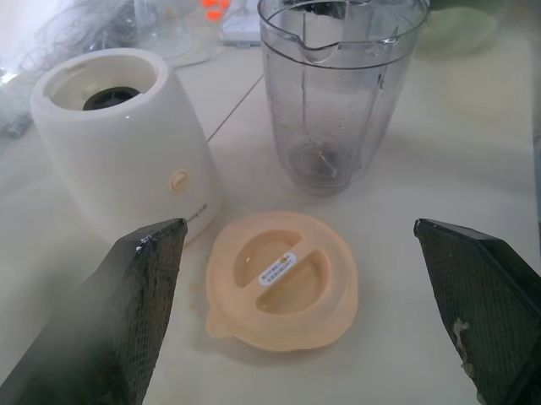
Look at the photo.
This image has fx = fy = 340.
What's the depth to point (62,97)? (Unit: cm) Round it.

Around 25 cm

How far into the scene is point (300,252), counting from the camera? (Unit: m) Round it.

Around 0.27 m

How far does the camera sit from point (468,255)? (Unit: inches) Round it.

Around 3 in

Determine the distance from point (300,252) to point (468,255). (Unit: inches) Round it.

Around 8 in

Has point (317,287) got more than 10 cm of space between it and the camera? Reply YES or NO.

YES

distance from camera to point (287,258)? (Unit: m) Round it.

Around 0.27 m

